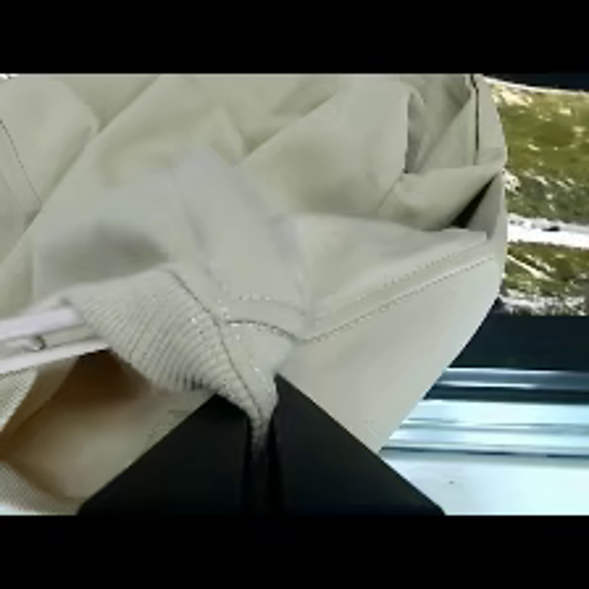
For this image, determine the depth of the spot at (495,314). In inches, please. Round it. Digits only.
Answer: 17
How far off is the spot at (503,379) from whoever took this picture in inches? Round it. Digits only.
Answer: 17
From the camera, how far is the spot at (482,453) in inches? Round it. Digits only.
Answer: 18
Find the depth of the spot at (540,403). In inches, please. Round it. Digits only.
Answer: 17
